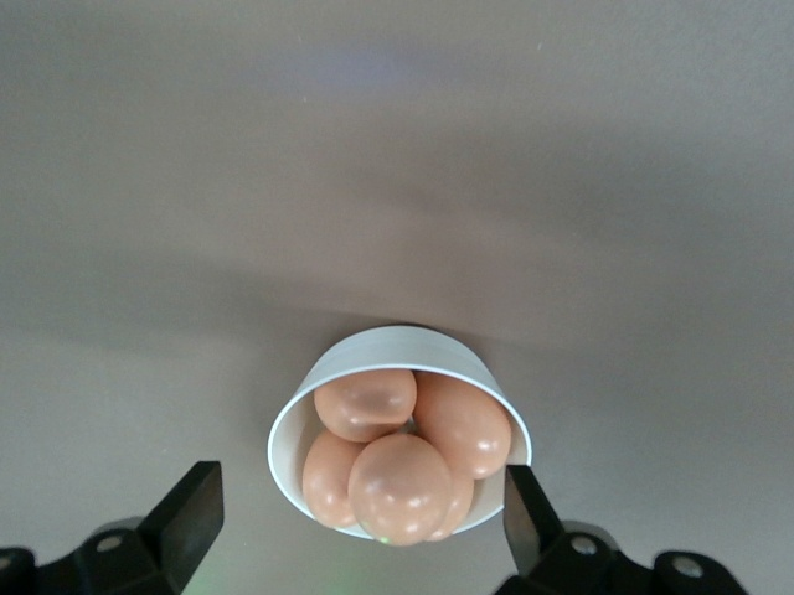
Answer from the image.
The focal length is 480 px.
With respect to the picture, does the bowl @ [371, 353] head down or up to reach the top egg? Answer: Down.
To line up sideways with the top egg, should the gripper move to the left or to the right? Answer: Right.
